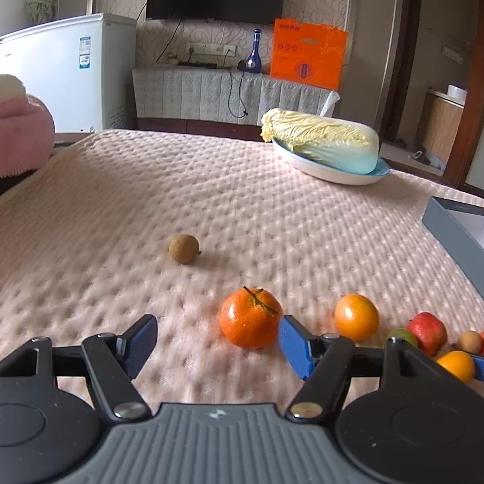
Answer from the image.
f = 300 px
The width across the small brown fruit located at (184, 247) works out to 0.025 m.
